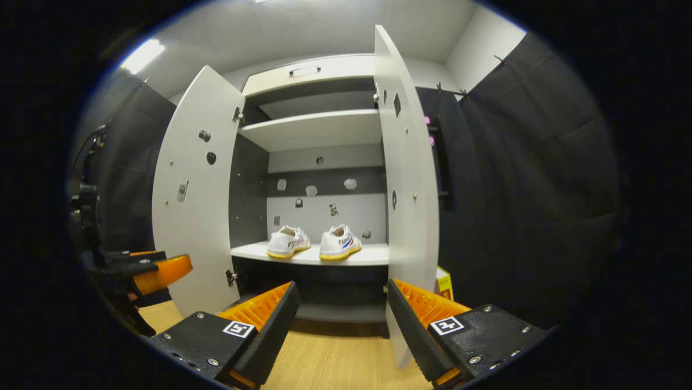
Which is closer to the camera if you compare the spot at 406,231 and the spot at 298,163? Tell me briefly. Closer: the spot at 406,231
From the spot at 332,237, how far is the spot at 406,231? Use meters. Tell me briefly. Around 0.204 m.
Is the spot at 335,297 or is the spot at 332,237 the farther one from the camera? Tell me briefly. The spot at 335,297 is the farther one.
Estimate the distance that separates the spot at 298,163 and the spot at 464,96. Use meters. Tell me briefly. My estimate is 1.153 m.
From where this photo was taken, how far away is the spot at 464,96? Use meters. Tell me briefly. Looks like 0.861 m.
